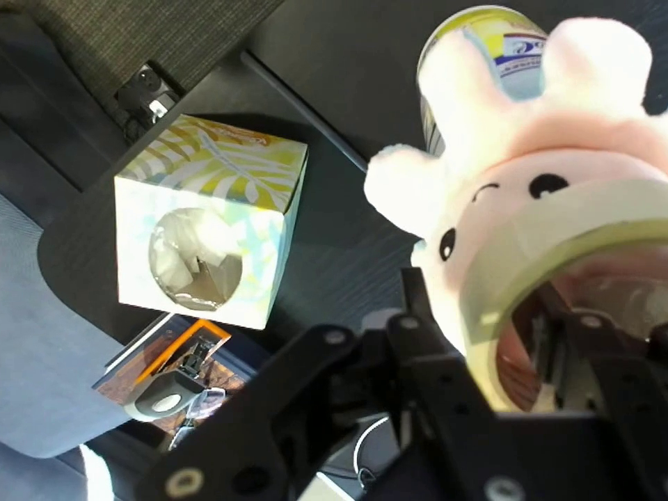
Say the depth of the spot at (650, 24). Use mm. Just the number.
381

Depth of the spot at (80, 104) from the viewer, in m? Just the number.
1.151

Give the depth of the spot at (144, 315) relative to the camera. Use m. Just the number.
0.595

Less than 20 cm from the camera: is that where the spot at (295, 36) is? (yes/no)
no

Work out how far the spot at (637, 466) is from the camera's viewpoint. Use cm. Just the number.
7.1

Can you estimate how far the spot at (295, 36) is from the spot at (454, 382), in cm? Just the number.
37.9

